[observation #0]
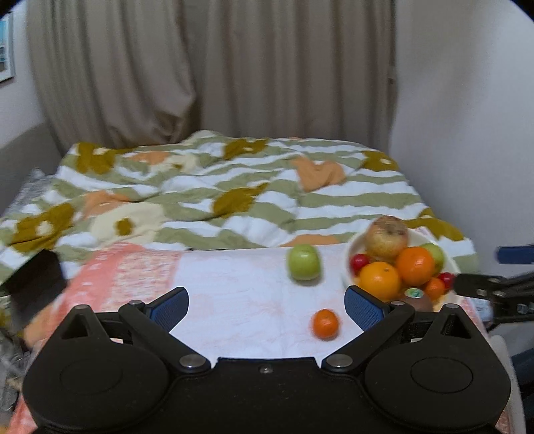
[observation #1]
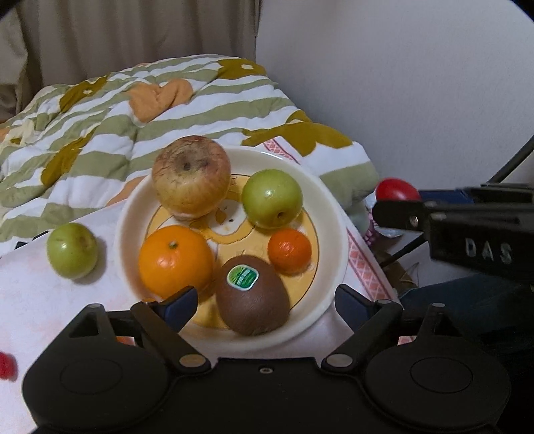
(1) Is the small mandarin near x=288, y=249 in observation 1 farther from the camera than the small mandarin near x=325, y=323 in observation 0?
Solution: no
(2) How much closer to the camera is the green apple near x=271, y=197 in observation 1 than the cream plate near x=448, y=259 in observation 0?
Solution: 123 mm
